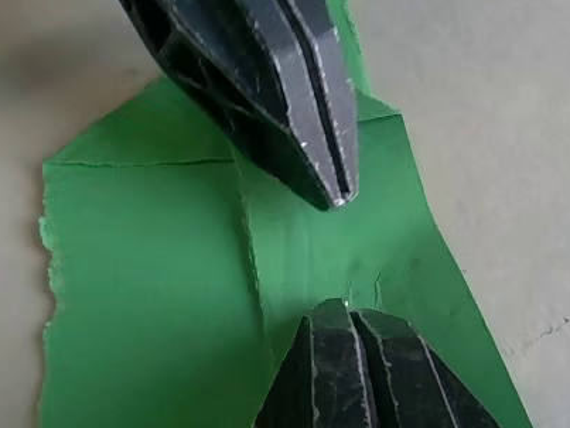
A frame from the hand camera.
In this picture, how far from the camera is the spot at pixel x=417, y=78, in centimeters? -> 14 cm
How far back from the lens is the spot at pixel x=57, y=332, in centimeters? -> 10 cm
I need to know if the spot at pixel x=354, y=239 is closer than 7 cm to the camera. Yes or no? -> No
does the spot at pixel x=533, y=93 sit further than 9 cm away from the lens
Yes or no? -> Yes
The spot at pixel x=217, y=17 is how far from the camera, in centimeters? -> 10 cm
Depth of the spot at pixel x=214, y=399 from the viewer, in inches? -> 4 in
